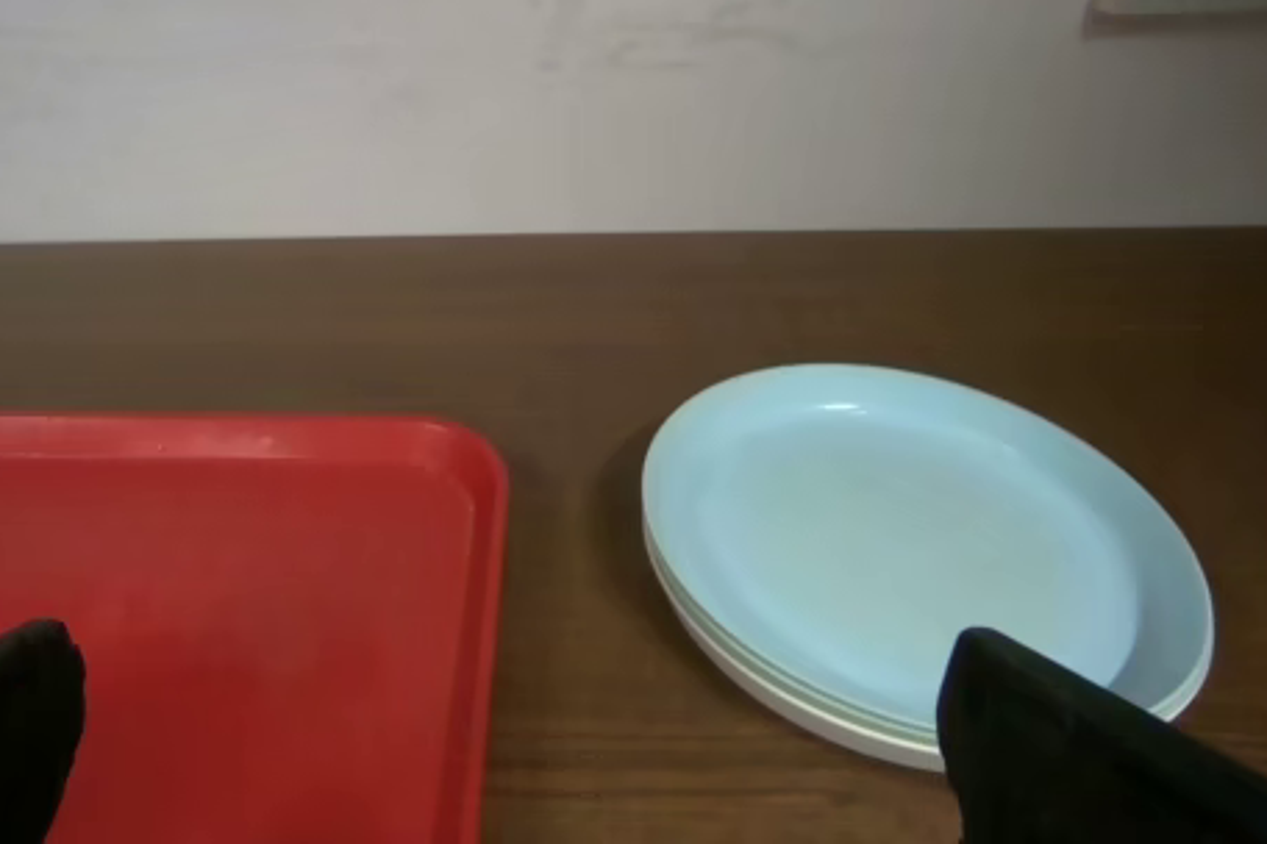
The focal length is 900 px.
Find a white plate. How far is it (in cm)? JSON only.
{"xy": [882, 512], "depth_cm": 35.5}
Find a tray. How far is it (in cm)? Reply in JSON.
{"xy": [257, 553], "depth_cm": 35.5}
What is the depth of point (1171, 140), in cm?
59.2
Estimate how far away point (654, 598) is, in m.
0.33
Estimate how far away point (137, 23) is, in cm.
57.1
